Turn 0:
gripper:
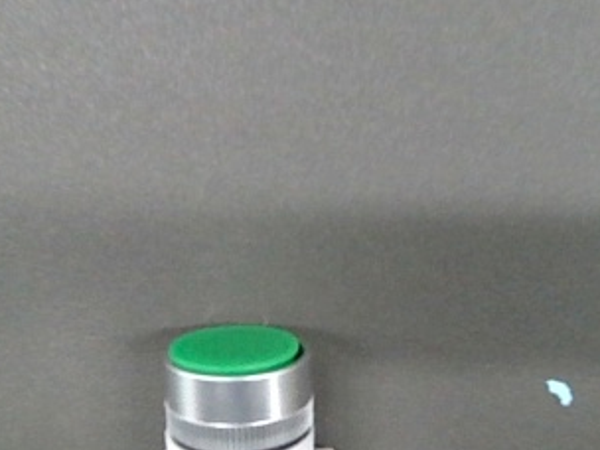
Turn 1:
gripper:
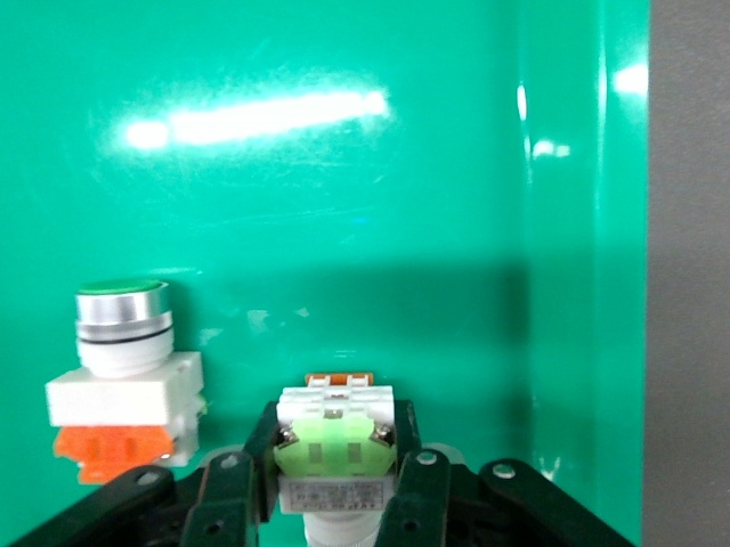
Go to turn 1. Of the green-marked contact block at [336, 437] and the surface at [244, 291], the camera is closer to the green-marked contact block at [336, 437].
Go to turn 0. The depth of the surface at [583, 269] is 6.0 inches.
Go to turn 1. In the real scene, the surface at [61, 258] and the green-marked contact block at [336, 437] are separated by 4.7 inches, point to point.
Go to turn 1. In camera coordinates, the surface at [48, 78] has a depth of 5.9 inches.
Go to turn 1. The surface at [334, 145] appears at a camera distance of 6.0 inches.
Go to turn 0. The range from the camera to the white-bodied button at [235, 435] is 5.1 inches.
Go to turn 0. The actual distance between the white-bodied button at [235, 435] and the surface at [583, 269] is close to 3.0 inches.
